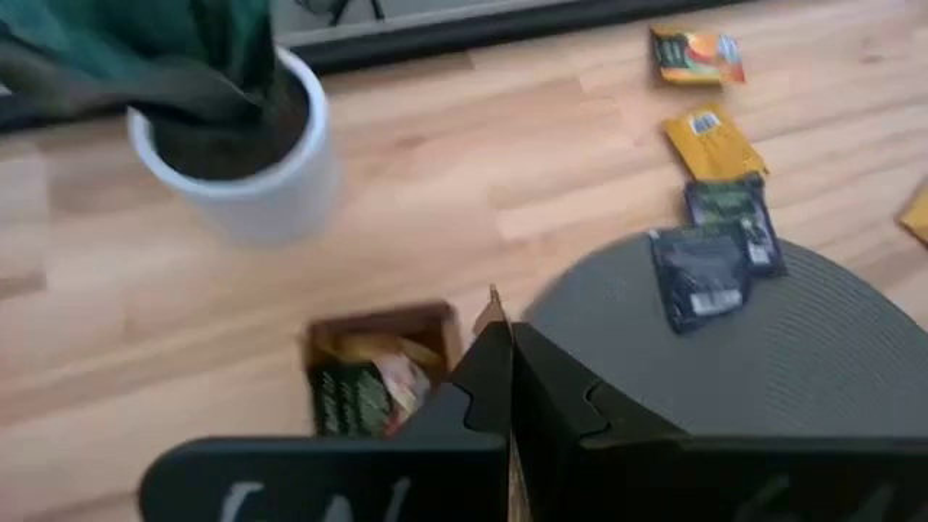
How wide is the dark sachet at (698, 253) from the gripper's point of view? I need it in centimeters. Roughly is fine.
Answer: 6 cm
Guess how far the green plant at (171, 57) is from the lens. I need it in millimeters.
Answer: 171 mm
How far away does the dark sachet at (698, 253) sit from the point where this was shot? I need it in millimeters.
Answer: 318 mm
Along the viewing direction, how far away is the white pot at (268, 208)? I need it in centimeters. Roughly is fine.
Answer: 25 cm
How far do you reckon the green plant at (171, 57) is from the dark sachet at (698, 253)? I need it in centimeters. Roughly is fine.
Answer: 31 cm
